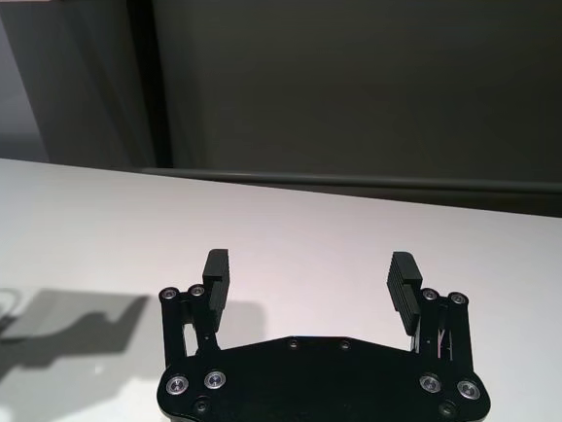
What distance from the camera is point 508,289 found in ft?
1.042

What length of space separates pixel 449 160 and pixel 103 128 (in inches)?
30.60

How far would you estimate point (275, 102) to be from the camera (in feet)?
2.934

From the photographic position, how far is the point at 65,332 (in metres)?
0.282

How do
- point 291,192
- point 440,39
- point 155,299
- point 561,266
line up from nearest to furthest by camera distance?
point 155,299 < point 561,266 < point 291,192 < point 440,39

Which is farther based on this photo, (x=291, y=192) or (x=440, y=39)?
(x=440, y=39)

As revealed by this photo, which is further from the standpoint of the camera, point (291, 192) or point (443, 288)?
point (291, 192)

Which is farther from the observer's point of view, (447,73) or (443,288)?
(447,73)

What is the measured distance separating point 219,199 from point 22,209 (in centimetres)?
22.4

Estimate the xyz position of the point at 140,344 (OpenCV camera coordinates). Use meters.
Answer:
(-0.100, 0.095, 0.272)

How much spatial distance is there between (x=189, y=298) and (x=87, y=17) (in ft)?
2.513

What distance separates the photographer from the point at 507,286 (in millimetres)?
321

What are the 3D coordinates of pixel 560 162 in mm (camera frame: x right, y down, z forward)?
(652, -112, 880)

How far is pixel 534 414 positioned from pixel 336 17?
76.8cm

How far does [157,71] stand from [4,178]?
51.2cm

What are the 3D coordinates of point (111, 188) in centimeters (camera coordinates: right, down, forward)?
(-21.4, -2.9, 48.4)

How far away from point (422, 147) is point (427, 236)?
579mm

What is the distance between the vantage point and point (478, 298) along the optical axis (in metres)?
0.310

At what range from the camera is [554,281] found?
325mm

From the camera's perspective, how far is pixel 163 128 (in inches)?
39.27

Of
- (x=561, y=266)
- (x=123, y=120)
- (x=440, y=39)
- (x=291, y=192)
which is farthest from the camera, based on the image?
(x=123, y=120)

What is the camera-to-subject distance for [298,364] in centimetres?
11.0

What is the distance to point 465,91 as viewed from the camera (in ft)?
2.716
